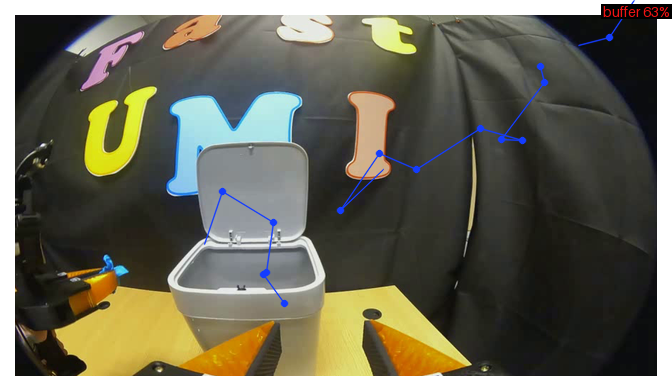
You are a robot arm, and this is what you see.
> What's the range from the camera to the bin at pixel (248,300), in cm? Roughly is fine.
20 cm.
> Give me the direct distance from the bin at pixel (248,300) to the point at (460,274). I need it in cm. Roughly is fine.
70 cm.
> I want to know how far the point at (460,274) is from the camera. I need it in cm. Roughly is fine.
64 cm.
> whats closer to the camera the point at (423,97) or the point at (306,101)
The point at (306,101).
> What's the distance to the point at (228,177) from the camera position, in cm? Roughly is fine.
33 cm.
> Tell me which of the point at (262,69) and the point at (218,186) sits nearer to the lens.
The point at (218,186).
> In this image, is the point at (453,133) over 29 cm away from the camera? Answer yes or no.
Yes.
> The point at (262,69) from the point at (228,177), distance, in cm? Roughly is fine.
40 cm.
